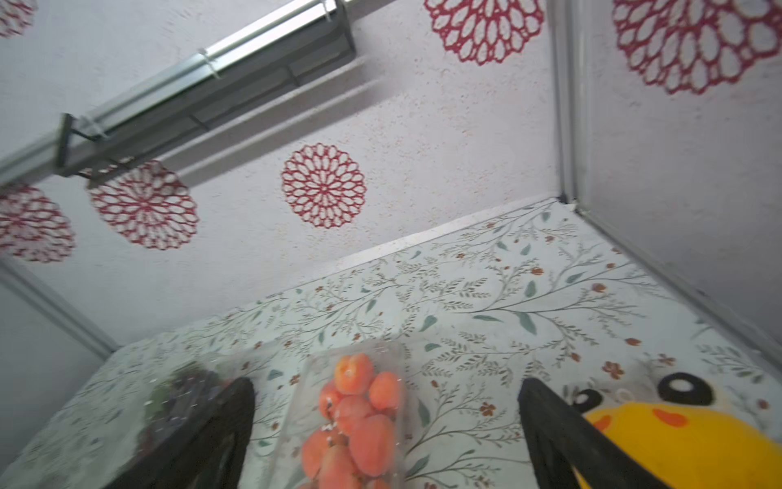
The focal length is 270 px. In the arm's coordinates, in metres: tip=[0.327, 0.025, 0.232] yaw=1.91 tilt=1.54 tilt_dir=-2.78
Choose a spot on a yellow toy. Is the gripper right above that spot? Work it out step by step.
Yellow toy: at (677, 444)
Spot straight below the gripper: below the image
Error right in the image ≈ 0.120 m
Error up in the image ≈ 0.030 m
Image right, in the arm's axes = (cos(yaw), sin(yaw)) = (cos(1.91), sin(1.91)) = (-0.333, 0.943)
Image up, in the arm's axes = (-sin(yaw), cos(yaw)) = (-0.943, -0.333)
Move = error right * image right + error up * image up = 0.120 * (-0.333, 0.943) + 0.030 * (-0.943, -0.333) = (-0.068, 0.103) m
Goal = tip + move = (0.327, 0.025) + (-0.068, 0.103) = (0.259, 0.128) m
Length of the move = sqrt((-0.068)^2 + 0.103^2) = 0.123 m
Lined up (within 0.02 m)? 0.123 >= 0.02, so no
